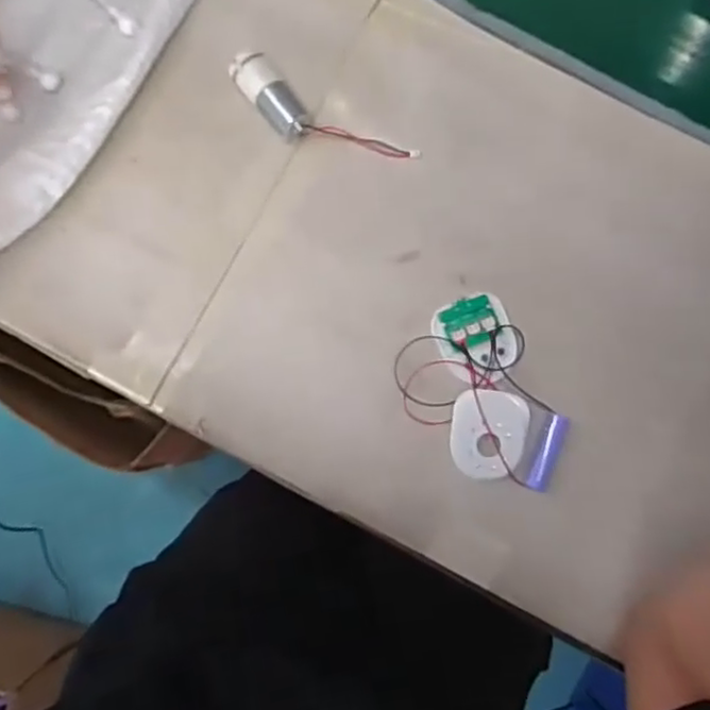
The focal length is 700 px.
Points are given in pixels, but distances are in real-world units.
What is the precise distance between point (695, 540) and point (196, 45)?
467mm

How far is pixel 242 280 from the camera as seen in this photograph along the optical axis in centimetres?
47.0

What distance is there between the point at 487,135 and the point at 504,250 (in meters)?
0.080

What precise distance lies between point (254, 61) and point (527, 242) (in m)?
0.218

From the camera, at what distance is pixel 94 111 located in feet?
1.499

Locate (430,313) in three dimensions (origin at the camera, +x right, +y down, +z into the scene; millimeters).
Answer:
(50, -28, 460)

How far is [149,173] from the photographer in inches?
19.01

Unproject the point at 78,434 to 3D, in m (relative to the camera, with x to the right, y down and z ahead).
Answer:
(-0.368, 0.106, 0.950)

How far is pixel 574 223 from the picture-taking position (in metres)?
0.468

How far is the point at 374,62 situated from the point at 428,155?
76mm

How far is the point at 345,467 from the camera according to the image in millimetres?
449

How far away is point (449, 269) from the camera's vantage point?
46.5 cm

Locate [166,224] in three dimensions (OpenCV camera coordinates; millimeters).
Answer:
(-128, -88, 481)

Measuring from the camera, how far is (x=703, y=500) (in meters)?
0.450

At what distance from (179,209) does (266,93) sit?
0.098m

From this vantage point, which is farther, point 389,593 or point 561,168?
point 389,593

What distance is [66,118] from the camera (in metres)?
0.458

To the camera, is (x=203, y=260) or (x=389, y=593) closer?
(x=203, y=260)

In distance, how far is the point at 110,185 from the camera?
1.579ft

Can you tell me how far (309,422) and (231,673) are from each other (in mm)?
172
